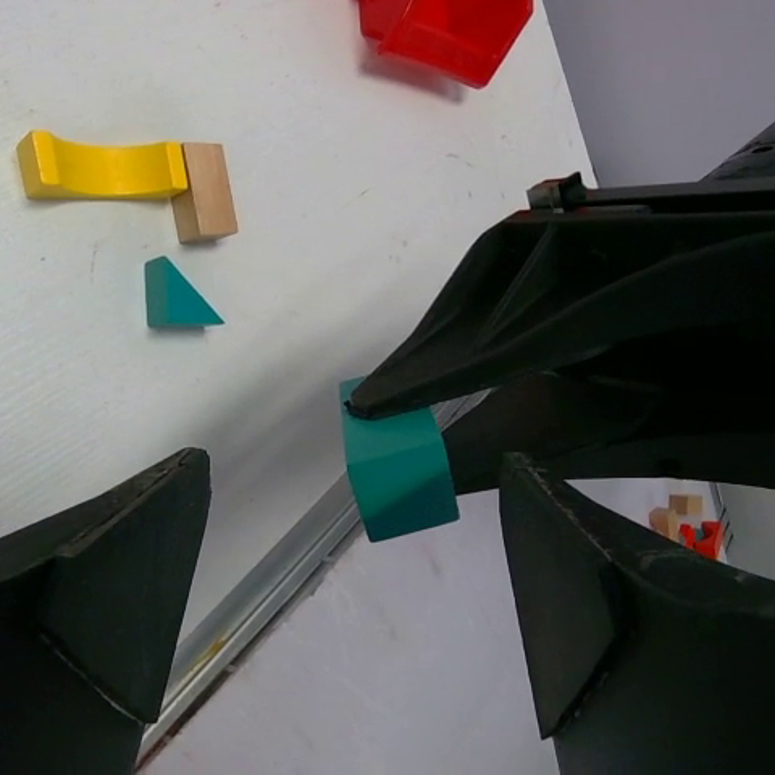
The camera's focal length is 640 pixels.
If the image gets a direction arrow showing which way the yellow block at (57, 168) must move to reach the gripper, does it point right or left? right
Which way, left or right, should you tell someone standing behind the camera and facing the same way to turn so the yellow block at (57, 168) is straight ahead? left
